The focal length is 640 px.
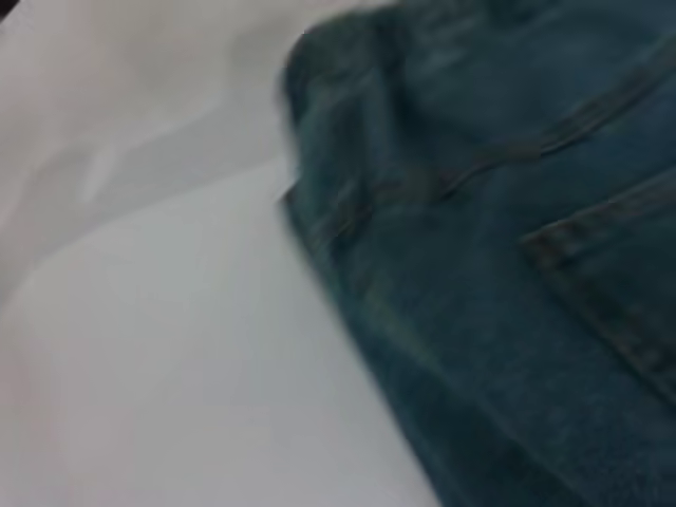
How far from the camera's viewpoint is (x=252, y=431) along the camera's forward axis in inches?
11.12

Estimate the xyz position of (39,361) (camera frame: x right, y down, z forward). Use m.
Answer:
(-0.175, 0.061, 0.370)

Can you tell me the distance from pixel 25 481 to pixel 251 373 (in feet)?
0.450

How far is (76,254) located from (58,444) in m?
0.125

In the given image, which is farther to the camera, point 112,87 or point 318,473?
point 112,87

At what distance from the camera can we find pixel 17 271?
1.387ft

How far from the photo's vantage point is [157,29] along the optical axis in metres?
0.500

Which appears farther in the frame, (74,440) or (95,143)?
(95,143)

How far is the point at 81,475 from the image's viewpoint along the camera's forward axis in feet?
1.022

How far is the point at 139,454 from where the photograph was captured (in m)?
0.303

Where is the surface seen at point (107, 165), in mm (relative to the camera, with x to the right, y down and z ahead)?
(-162, -61, 439)

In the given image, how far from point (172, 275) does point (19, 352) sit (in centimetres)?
11.0

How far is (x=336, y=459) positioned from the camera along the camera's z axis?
25.9 cm

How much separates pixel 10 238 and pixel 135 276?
0.138m

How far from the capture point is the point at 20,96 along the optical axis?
542 millimetres

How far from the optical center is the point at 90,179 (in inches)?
17.31

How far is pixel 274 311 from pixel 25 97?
14.12 inches

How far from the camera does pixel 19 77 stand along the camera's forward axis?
561 millimetres

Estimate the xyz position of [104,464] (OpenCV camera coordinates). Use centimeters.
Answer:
(-11.5, 10.0, 30.9)

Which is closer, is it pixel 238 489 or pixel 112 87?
pixel 238 489

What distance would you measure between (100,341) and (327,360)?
0.472ft
